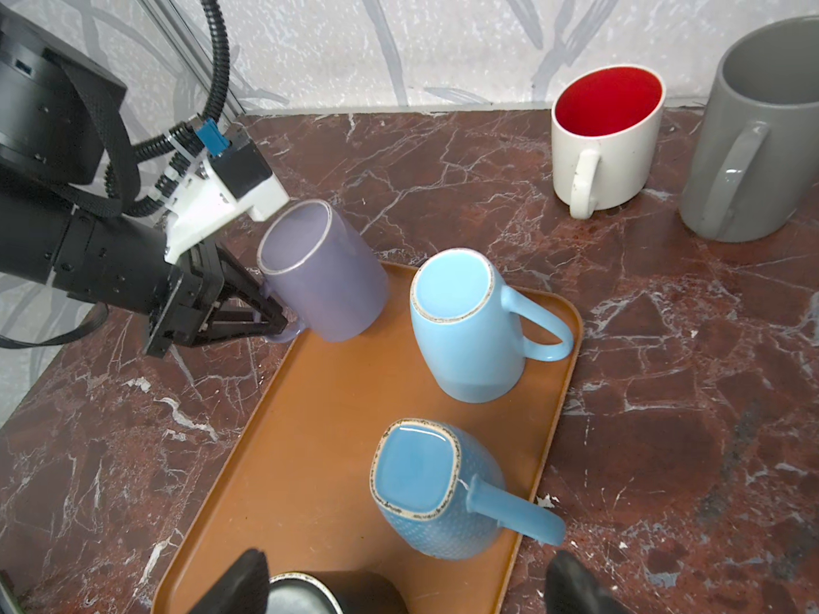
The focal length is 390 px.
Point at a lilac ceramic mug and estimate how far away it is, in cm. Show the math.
Location: (325, 274)
Edge pixels: (264, 279), (379, 262)
Size in the image = sqrt((379 - 264)^2 + (279 - 262)^2) = 116 px
True size: about 9.7 cm
Distance from the camera = focal length * true size / size in the image = 390 * 9.7 / 116 = 32.6 cm
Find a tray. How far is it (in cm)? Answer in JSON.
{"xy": [290, 502], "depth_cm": 34.6}
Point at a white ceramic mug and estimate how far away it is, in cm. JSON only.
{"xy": [608, 109], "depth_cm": 35.5}
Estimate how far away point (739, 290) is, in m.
0.30
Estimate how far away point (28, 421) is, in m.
0.54
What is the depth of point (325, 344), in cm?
41.2
